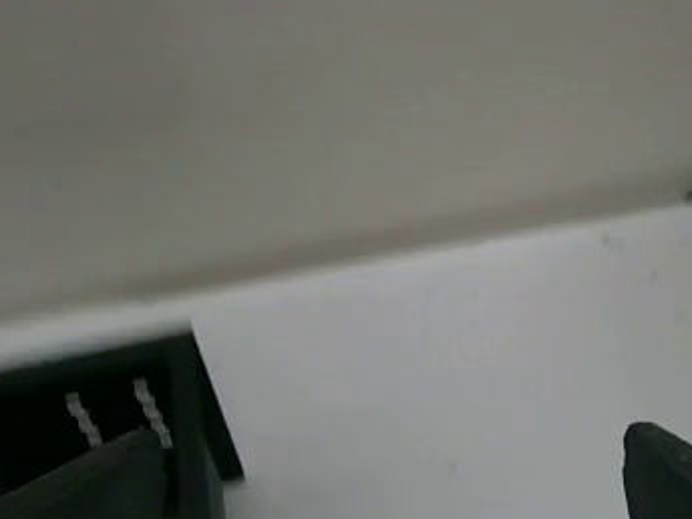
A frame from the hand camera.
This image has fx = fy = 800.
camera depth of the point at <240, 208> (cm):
52.1
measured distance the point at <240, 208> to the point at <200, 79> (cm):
9.6
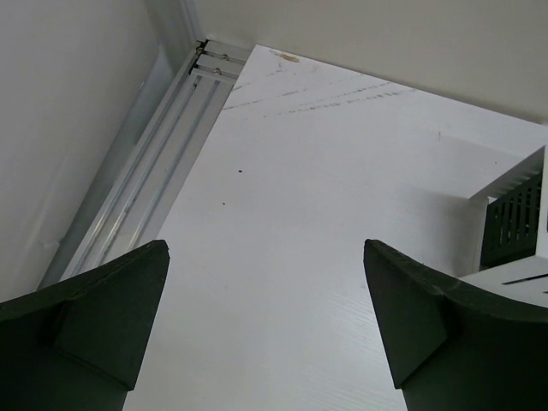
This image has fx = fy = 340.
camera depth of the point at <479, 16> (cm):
36.4
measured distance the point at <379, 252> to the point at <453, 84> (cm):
42.8
